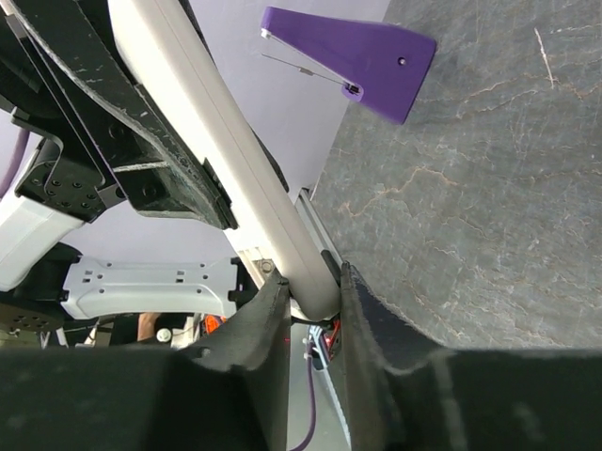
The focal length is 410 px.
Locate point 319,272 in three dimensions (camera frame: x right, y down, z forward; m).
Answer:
(0.006, 0.015, 0.134)

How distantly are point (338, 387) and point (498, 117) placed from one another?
1.190ft

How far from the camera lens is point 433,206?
1.387ft

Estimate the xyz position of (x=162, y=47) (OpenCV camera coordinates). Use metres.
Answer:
(-0.042, -0.054, 0.125)

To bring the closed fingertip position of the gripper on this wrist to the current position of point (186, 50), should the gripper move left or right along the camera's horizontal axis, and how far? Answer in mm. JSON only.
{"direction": "left", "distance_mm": 41}

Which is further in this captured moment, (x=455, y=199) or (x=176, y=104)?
(x=455, y=199)

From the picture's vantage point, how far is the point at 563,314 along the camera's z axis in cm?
26.7

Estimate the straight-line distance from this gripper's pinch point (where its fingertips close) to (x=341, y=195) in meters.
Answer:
0.494

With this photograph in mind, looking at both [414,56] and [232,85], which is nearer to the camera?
[414,56]

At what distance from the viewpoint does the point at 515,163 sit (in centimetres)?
33.3

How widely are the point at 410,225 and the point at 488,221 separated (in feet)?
0.373

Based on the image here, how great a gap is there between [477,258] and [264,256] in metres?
0.268

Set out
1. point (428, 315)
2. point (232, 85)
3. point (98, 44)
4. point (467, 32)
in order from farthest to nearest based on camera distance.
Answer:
1. point (232, 85)
2. point (467, 32)
3. point (428, 315)
4. point (98, 44)

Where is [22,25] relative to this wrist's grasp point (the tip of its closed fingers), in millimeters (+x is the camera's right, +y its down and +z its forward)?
(-123, -101, 26)

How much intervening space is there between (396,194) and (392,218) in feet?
0.103

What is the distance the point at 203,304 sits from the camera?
19.23 inches

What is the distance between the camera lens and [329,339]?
21.26 inches

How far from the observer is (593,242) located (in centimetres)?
25.9

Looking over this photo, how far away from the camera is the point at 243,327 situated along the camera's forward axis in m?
0.089

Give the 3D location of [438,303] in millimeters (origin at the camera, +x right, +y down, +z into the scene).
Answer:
(132, 75, 383)

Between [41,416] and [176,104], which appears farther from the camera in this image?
[176,104]

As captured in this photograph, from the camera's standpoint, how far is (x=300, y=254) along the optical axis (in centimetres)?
13.3

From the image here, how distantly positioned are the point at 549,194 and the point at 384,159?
264 millimetres

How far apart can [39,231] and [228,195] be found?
0.305m

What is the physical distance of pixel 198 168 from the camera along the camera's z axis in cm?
14.5

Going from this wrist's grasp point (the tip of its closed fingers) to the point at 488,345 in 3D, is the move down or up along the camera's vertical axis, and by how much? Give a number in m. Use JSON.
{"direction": "down", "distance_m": 0.079}

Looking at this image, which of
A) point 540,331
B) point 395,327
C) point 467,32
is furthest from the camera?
point 467,32
